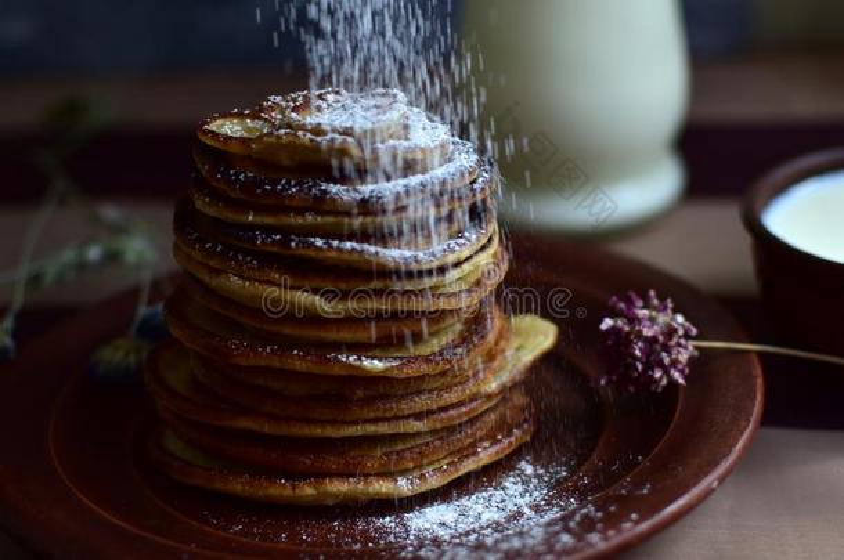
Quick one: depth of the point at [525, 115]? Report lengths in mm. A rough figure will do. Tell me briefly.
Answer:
It's roughly 637 mm from the lens.
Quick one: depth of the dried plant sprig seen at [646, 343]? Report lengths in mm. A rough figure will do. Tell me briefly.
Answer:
It's roughly 502 mm from the lens.
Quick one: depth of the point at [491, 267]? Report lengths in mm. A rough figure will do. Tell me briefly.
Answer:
It's roughly 486 mm from the lens.
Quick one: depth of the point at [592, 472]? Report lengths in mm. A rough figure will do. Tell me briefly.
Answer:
It's roughly 487 mm from the lens.
